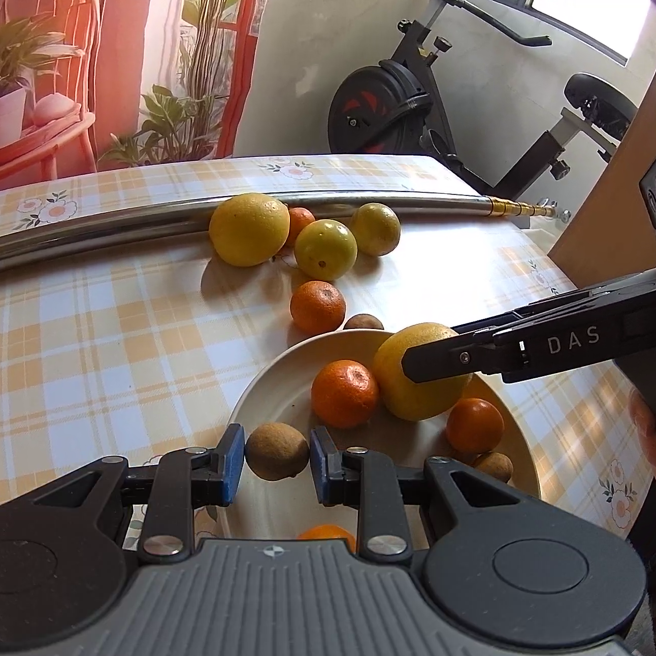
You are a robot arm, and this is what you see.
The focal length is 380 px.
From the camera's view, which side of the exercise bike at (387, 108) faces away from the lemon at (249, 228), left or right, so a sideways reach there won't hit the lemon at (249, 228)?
right
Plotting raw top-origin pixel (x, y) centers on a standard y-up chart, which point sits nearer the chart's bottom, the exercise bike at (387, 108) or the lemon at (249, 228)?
the exercise bike
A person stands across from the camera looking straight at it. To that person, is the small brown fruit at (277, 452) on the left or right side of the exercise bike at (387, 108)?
right
